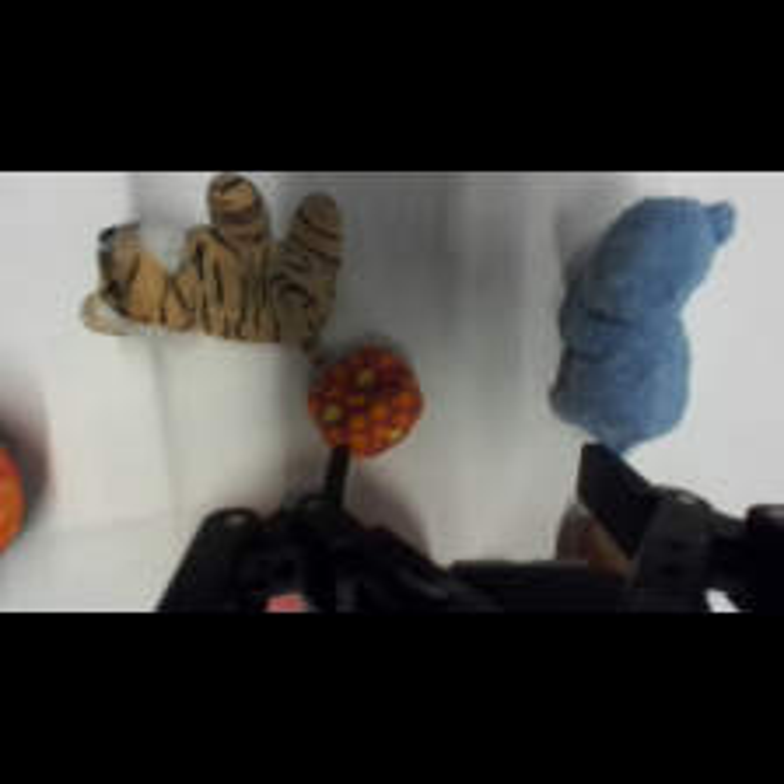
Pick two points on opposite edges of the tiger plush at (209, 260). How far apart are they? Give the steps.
Actual span ≈ 12.7 cm
Edge pixels: (98, 245), (333, 277)
Span in the image = √((333 − 98)² + (277 − 245)²) = 237 px
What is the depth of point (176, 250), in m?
0.229
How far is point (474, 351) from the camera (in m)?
0.297
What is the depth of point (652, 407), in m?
0.259
